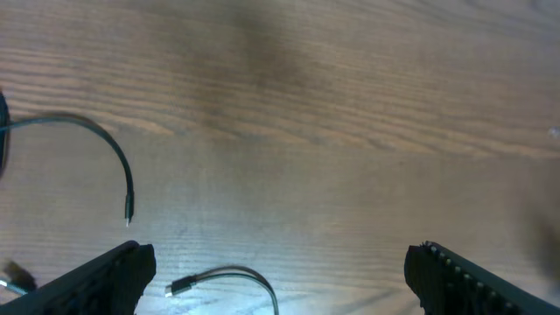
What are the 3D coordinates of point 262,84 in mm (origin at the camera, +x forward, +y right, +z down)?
(351, -24, -91)

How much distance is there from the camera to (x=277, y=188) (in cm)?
34.1

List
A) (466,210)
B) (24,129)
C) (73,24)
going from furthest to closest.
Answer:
(466,210) → (73,24) → (24,129)

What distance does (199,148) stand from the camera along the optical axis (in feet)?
1.073

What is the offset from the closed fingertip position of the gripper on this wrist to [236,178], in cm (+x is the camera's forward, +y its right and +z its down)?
(23.7, -5.2, -1.0)

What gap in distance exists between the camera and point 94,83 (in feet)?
1.020

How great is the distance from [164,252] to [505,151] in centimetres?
48.6

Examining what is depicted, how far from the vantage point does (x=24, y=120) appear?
293 millimetres

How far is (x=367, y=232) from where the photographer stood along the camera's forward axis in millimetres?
360

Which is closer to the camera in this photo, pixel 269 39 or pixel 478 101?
pixel 269 39

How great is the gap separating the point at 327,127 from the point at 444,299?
0.957 ft

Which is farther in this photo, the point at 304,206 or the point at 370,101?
the point at 370,101

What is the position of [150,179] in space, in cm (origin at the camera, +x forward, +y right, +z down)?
(31.3, -14.6, 2.4)

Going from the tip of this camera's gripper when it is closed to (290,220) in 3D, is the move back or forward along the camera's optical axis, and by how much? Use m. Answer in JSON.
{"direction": "forward", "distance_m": 0.245}

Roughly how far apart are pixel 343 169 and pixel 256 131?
11.9cm

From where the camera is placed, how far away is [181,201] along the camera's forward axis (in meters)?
0.317

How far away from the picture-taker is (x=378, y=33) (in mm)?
392

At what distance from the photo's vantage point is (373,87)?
382 mm

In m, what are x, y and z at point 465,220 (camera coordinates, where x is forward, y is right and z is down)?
(0.391, 0.254, 0.087)

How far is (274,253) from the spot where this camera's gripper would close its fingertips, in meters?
0.251

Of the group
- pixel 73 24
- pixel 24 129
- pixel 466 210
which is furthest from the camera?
pixel 466 210

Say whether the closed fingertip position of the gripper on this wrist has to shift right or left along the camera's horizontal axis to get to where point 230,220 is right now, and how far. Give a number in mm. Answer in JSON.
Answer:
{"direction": "left", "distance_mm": 58}

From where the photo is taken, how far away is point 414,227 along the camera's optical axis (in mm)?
374

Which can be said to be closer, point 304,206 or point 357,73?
point 304,206

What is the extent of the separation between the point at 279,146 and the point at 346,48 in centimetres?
16.3

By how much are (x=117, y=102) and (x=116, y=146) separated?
49 mm

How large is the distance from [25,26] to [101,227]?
0.230 m
